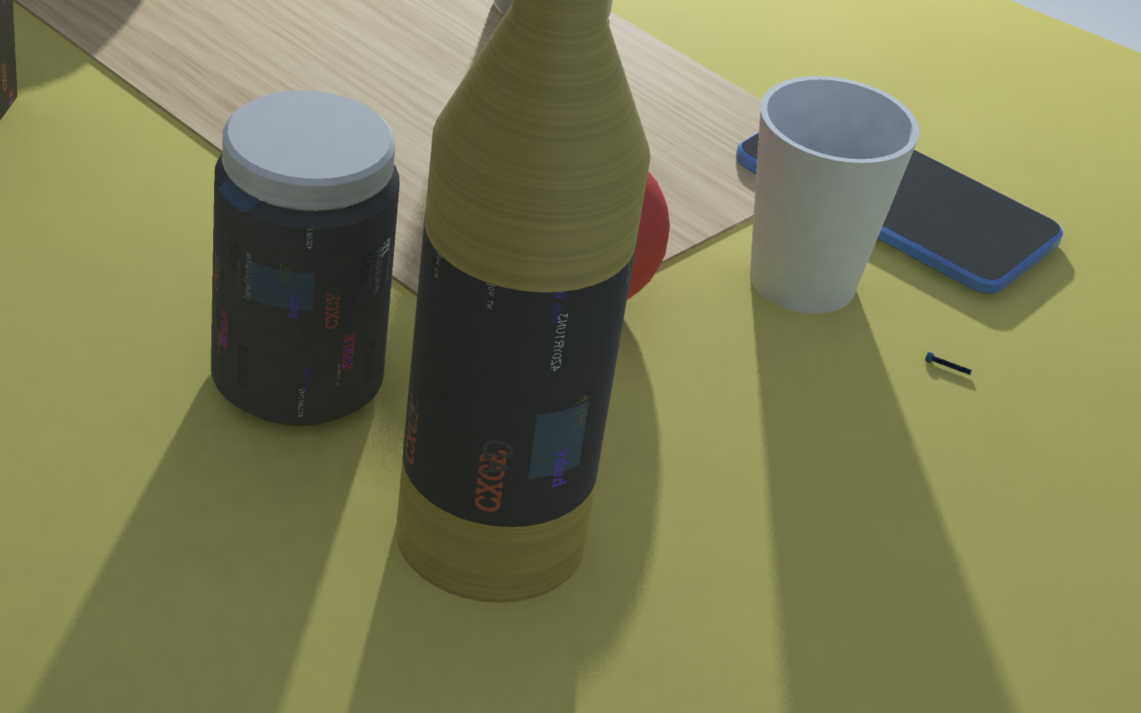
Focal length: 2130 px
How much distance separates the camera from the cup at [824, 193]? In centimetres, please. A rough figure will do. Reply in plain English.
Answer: 94 cm, roughly.
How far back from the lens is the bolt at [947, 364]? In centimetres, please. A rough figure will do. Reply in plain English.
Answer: Looks like 97 cm.
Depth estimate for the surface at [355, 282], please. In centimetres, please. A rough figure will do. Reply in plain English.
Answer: About 85 cm.
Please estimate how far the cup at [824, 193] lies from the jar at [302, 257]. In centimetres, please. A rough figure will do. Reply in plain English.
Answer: Approximately 25 cm.
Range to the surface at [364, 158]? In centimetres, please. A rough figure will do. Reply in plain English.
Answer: The surface at [364, 158] sits about 83 cm away.
